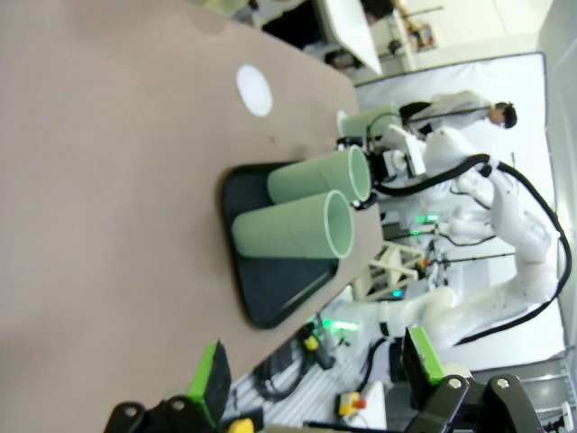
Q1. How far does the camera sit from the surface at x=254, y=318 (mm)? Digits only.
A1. 477

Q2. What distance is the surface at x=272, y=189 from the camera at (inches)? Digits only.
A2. 22.0

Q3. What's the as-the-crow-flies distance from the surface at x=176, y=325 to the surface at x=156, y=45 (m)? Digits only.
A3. 0.369

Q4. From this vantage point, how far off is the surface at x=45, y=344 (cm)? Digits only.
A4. 23.3

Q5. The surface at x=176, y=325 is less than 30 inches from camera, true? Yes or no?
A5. yes

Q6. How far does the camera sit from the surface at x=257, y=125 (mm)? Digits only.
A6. 559

